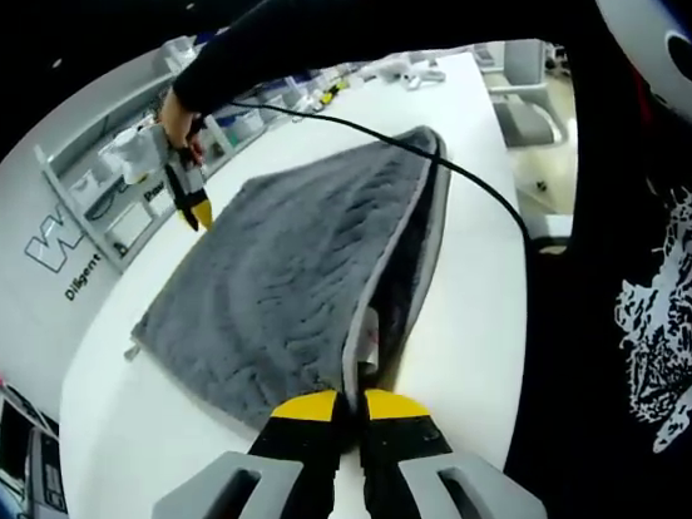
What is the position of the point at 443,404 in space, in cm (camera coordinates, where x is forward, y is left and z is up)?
(10.6, -4.6, -6.7)

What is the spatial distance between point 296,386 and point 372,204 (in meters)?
0.143

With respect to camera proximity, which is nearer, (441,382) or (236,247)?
(441,382)

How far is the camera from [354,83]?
1.192 meters

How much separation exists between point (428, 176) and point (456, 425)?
0.191 meters

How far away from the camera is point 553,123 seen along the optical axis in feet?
2.045

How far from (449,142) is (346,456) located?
334 millimetres

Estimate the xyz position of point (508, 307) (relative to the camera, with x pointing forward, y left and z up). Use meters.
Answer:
(0.124, -0.088, -0.025)

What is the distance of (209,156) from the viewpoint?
2667 mm

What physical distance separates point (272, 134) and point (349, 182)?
1.044m

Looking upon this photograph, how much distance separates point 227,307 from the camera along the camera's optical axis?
0.686 feet

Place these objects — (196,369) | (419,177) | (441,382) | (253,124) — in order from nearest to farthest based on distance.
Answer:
(441,382), (196,369), (419,177), (253,124)

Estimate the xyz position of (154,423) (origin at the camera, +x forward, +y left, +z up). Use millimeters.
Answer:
(169, 185, -153)

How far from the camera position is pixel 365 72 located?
1.256 m

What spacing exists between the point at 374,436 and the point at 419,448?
1.5cm

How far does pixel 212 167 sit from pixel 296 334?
2664mm

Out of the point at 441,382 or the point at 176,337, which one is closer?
the point at 441,382

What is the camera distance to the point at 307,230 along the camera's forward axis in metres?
0.230

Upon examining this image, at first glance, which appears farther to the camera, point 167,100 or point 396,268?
point 167,100

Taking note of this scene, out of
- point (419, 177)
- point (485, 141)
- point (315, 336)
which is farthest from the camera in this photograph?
point (485, 141)

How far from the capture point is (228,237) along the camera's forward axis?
0.326 meters

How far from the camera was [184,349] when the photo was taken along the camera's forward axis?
7.94 inches

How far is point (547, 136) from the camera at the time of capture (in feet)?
2.130
